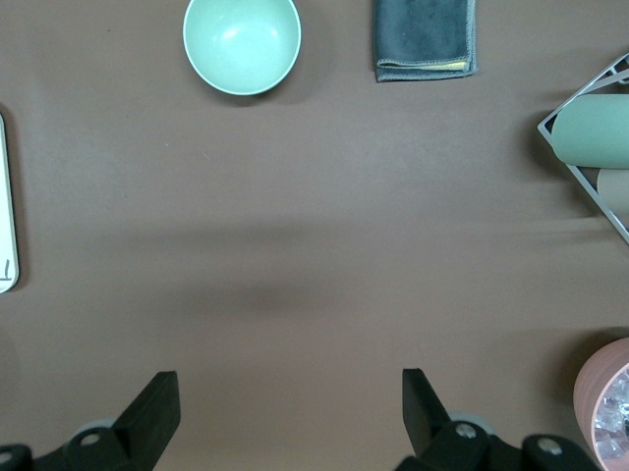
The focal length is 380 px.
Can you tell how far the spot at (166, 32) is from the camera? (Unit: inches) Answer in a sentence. Along the camera's viewing axis, the spot at (166, 32) is 19.0in out.
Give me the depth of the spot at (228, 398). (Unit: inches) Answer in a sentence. The depth of the spot at (228, 398) is 21.5in.
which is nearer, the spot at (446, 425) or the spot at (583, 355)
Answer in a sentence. Between the spot at (583, 355) and the spot at (446, 425), the nearer to the camera turns out to be the spot at (446, 425).
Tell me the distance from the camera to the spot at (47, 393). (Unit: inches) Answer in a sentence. In this image, the depth of the spot at (47, 393) is roughly 21.9in.
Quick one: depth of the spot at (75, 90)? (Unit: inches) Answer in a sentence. The spot at (75, 90) sits 19.6in from the camera.
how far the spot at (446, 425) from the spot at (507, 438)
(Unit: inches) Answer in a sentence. The distance from the spot at (446, 425) to the spot at (507, 438) is 21.2in.
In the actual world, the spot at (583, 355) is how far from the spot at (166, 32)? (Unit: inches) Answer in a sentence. The spot at (166, 32) lies at a distance from the spot at (583, 355) of about 27.6in.
